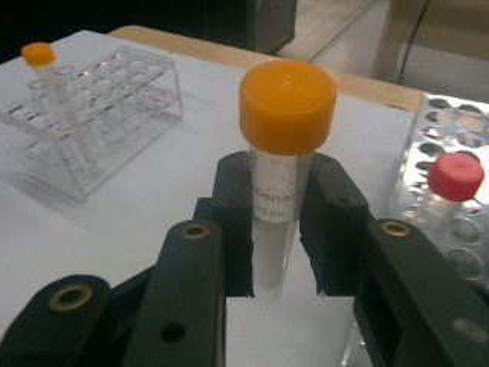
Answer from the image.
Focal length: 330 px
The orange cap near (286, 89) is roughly 19 millimetres across.
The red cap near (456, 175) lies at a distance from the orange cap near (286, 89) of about 105 millimetres.
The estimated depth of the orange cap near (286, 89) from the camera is 64 millimetres.
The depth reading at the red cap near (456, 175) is 134 millimetres.
